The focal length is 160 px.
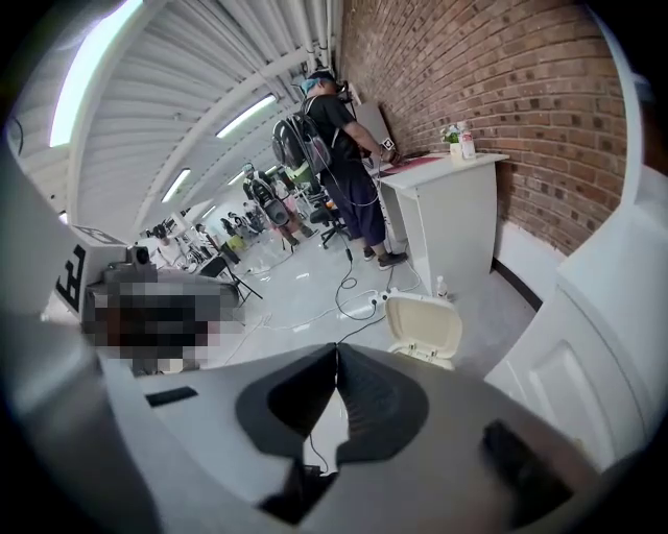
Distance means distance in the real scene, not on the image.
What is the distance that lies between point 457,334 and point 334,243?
208.1 cm

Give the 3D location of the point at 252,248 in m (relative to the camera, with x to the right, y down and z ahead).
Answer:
(-2.303, -0.475, 3.945)

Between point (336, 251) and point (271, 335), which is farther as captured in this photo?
point (336, 251)

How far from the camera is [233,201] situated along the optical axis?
3579mm

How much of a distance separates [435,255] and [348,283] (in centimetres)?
85.0

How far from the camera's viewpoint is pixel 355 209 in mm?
1082

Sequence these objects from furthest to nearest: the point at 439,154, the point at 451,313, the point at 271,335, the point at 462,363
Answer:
the point at 271,335, the point at 439,154, the point at 462,363, the point at 451,313

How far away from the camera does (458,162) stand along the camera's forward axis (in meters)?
0.571

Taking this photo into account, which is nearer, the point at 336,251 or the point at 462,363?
the point at 462,363

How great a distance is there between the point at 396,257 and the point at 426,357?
1.074m

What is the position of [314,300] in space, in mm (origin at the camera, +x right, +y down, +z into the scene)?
(-214, 330, 1466)

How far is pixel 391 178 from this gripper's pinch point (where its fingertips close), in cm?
89.4

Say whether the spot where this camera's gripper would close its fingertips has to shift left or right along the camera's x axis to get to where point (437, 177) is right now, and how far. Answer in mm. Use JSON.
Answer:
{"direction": "right", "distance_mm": 428}

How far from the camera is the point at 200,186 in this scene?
3.169 metres

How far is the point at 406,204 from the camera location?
36.15 inches

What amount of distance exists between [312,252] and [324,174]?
1.475 meters

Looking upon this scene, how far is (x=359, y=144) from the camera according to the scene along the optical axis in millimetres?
830

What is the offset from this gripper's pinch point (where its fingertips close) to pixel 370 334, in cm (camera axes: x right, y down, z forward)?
(21.9, 38.8, 85.5)

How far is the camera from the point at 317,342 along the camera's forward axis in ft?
3.528

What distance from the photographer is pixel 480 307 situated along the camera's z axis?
731 mm

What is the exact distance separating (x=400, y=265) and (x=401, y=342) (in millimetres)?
994

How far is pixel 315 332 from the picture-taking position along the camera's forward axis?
1.161m

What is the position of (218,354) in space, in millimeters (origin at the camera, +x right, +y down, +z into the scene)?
(-1296, 963, 1349)

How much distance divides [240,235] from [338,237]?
117.24 inches

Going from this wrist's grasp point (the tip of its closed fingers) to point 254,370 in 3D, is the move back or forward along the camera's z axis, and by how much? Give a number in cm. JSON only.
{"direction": "back", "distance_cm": 4.7}

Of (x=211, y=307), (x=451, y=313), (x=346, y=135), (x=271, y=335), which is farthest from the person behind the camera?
(x=271, y=335)

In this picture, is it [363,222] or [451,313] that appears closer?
[451,313]
